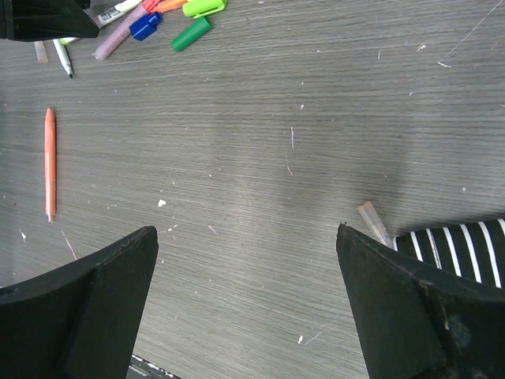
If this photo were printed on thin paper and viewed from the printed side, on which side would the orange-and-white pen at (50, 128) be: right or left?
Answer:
left
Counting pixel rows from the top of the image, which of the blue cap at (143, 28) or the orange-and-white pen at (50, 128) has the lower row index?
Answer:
the blue cap
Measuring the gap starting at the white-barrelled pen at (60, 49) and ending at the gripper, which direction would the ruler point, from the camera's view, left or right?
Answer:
right
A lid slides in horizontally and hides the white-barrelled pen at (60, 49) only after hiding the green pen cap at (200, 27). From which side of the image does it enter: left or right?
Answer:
right
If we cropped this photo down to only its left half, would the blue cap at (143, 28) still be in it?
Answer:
yes
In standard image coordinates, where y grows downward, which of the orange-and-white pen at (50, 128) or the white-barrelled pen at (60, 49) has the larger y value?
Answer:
the orange-and-white pen
